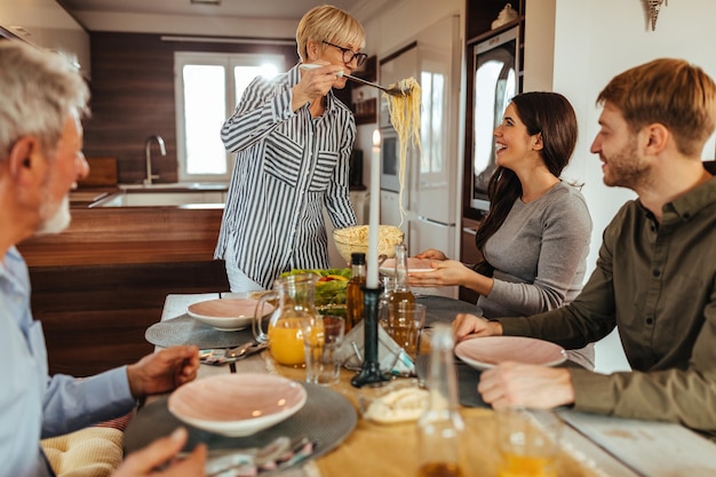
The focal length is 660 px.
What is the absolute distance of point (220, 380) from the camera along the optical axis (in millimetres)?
1154

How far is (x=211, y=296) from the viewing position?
6.86 feet

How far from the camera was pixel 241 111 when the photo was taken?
90.5 inches

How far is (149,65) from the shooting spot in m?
7.15

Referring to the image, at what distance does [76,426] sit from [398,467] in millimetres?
673

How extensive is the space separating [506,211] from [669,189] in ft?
3.18

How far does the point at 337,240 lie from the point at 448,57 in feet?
9.13

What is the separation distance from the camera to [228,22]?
23.9ft

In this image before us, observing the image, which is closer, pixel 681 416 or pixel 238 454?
pixel 238 454

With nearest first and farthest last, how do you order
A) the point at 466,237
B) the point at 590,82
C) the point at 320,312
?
1. the point at 320,312
2. the point at 590,82
3. the point at 466,237

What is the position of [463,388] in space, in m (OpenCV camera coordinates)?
(0.20, 0.29, 1.26)

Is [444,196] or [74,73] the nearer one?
[74,73]

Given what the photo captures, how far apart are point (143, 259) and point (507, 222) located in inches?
76.3

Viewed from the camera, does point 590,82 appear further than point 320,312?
Yes

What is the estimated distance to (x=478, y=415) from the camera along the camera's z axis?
1.13 m

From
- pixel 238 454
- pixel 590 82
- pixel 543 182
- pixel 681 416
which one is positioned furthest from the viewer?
pixel 590 82

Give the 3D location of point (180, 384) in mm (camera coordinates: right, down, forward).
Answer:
(-342, 281, 1265)

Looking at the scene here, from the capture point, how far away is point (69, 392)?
4.12 feet

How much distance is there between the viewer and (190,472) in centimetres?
85

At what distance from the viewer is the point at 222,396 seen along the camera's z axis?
1.12 m

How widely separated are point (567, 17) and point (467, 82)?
1141 millimetres

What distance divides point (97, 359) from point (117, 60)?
469 cm

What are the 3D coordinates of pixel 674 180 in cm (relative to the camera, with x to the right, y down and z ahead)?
(68, -12, 141)
